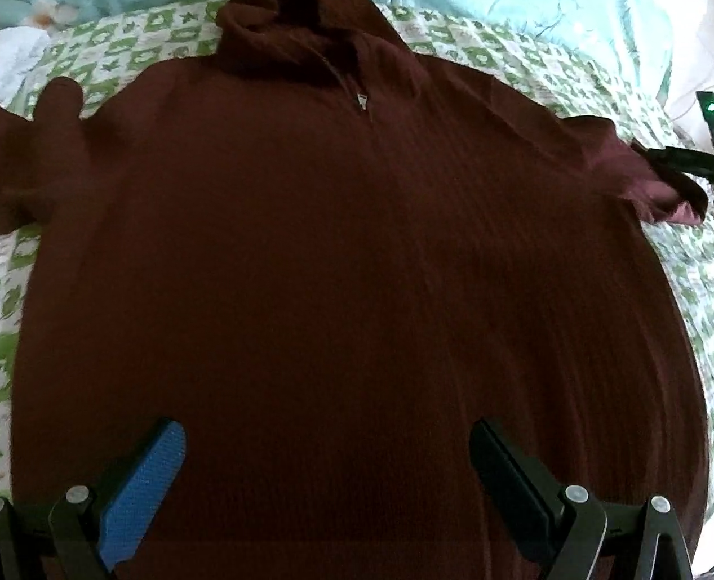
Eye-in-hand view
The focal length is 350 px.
1. Give the pixel coordinates of the sweater.
(335, 280)
